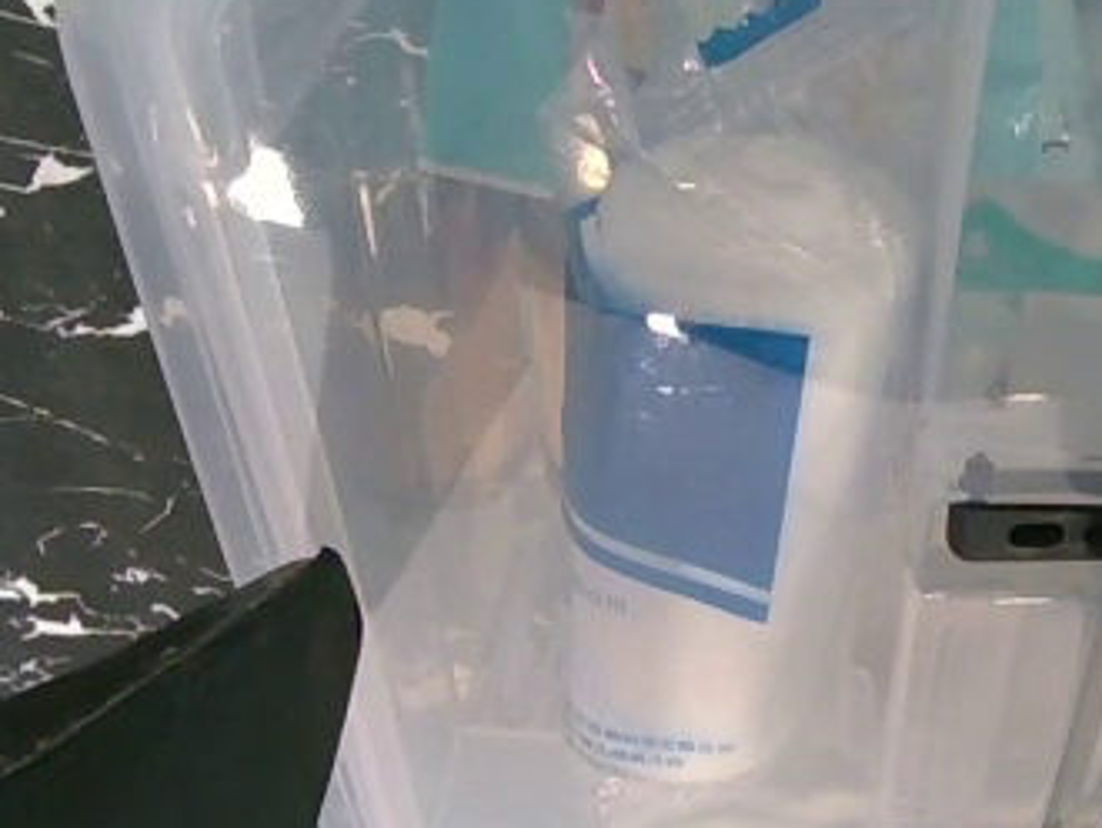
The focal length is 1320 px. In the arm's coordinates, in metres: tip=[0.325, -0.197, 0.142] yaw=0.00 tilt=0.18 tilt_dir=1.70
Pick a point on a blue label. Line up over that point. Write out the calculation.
Blue label: pixel (682, 415)
Where the gripper would land: (734, 582)
Error right in the picture: about -0.005 m
Error up in the picture: about 0.027 m
Picture right, in the arm's axes = (cos(yaw), sin(yaw)) = (cos(0.00), sin(0.00)) = (1.000, 0.000)
Picture up, in the arm's axes = (-sin(yaw), cos(yaw)) = (0.000, 1.000)
Move = error right * picture right + error up * picture up = -0.005 * (1.000, 0.000) + 0.027 * (0.000, 1.000) = (-0.005, 0.027) m
Goal = tip + move = (0.325, -0.197) + (-0.005, 0.027) = (0.320, -0.170) m
Length of the move = sqrt((-0.005)^2 + 0.027^2) = 0.027 m
Lined up before moving (within 0.02 m)? 0.027 >= 0.02, so no
